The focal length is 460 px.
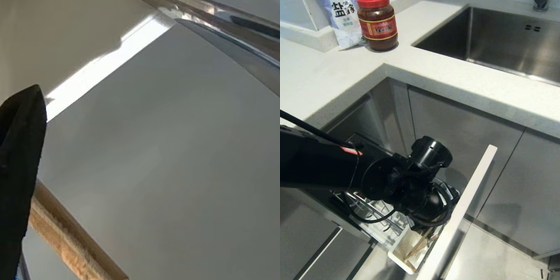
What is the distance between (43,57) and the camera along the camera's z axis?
18.9 cm

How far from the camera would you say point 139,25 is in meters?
0.17

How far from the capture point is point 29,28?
19.9 centimetres

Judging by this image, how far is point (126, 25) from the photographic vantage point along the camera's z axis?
0.17 meters
